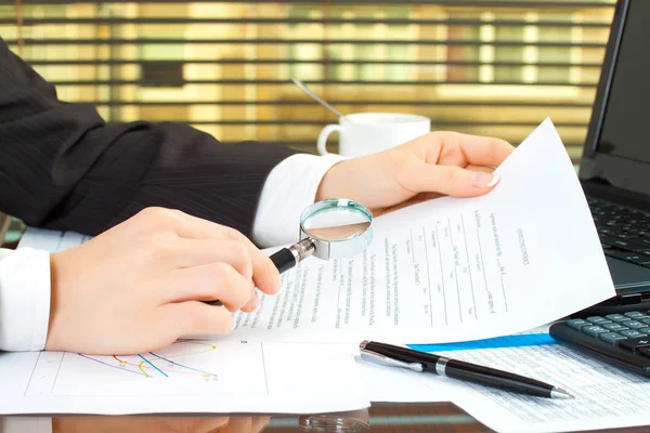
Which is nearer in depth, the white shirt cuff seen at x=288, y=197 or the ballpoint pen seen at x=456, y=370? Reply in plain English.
Measured from the camera, the closer of the white shirt cuff seen at x=288, y=197 and the ballpoint pen seen at x=456, y=370 is the ballpoint pen.

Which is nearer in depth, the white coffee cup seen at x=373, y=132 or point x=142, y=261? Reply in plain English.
Measured from the camera, the closer of the white coffee cup seen at x=373, y=132 and point x=142, y=261 is point x=142, y=261.

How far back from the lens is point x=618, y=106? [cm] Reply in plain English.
The distance from the camera to point x=618, y=106 is 105.5 centimetres.

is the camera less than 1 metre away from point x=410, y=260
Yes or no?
yes

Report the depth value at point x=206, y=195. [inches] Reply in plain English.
Point x=206, y=195 lies at roughly 37.7 inches from the camera.

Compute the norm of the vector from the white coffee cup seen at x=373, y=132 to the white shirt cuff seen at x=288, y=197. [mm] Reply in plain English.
Between the white coffee cup seen at x=373, y=132 and the white shirt cuff seen at x=288, y=197, the distance is 176 millimetres.

